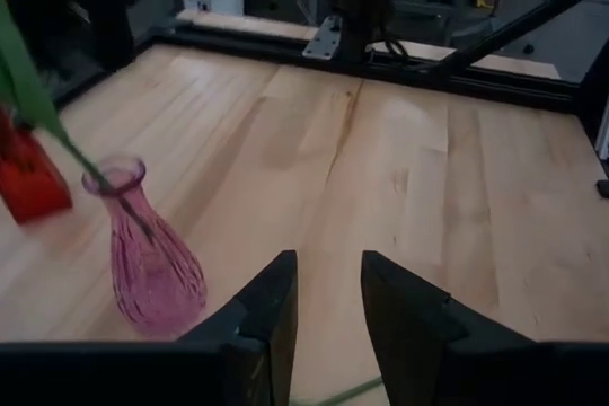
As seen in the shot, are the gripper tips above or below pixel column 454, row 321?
above

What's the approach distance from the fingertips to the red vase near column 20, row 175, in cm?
22.8

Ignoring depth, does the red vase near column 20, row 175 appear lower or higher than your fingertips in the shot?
higher

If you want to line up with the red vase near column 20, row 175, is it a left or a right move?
left

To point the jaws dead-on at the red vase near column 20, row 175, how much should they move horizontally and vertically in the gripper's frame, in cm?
left: 26.9 and down: 3.2

